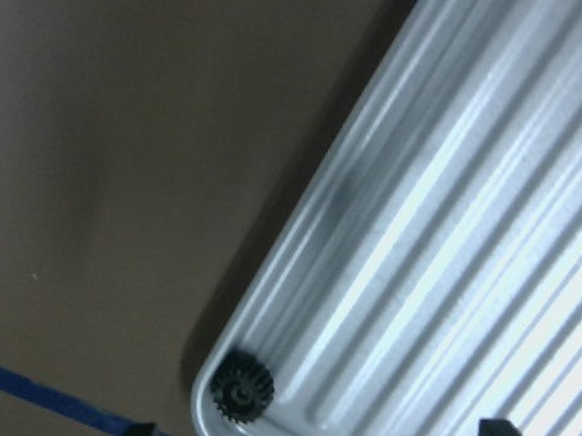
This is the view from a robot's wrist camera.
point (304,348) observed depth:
22 cm
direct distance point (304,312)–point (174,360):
6 cm
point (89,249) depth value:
22 cm
